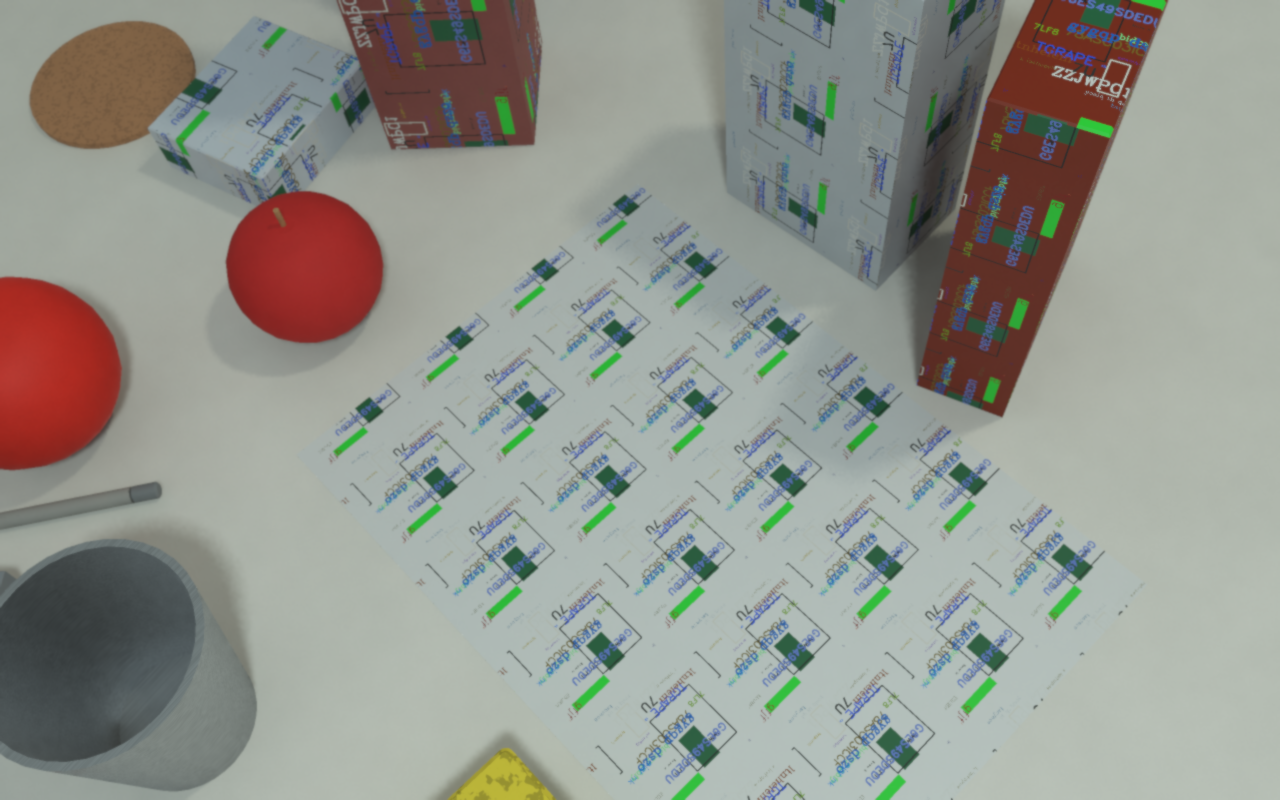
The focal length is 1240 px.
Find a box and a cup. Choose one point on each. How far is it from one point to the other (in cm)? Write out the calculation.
Box: pixel (264, 113), depth: about 61.5 cm
Cup: pixel (119, 671), depth: about 49.2 cm
Difference in the image plane: about 25.0 cm
Depth difference = 61.5 - 49.2 = 12.3 cm
Total distance = sqrt(difference in the image plane^2 + depth difference^2) = sqrt(25.0^2 + 12.3^2) = 27.9 cm
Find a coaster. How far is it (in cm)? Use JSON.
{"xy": [110, 84], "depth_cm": 67.0}
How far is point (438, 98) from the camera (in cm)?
60.4
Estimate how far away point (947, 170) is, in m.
0.550
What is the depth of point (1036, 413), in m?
0.538
